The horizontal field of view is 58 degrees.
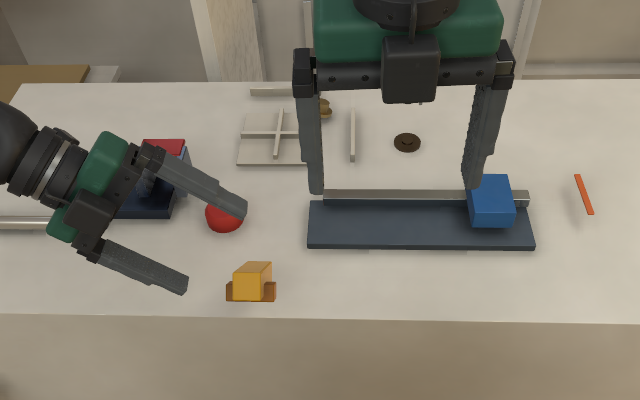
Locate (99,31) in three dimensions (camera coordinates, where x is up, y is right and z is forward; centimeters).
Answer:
(61.8, -80.9, 211.9)

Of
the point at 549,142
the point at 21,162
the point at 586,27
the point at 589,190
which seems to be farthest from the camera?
the point at 586,27

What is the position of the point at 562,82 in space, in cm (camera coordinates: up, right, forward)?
(23.1, 47.6, 113.5)

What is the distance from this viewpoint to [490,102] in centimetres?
38.8

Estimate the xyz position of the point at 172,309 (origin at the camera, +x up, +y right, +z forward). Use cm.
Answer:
(-15.5, -20.9, 81.9)

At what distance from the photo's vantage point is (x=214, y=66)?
4.385ft

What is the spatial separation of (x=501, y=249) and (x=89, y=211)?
0.59m

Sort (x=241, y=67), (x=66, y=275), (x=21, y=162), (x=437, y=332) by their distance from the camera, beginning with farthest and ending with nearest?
(x=241, y=67), (x=66, y=275), (x=437, y=332), (x=21, y=162)

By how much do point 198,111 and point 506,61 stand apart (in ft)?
2.75

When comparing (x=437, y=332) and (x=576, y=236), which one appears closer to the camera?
(x=437, y=332)

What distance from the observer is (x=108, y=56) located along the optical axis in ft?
7.21

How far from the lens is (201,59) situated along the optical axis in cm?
218.8

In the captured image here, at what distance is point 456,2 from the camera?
330 millimetres

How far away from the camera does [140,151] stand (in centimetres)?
53.3

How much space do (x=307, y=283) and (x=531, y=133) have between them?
1.660 feet

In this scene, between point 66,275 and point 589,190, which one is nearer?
point 66,275

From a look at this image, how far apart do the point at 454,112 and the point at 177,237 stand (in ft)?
1.82

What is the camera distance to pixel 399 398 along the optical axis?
3.208 feet

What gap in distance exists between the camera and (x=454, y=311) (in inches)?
31.40

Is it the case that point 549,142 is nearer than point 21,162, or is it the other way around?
point 21,162

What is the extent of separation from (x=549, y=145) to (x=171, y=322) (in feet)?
2.29

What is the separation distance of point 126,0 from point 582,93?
1.57 metres

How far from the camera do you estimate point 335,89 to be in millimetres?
367
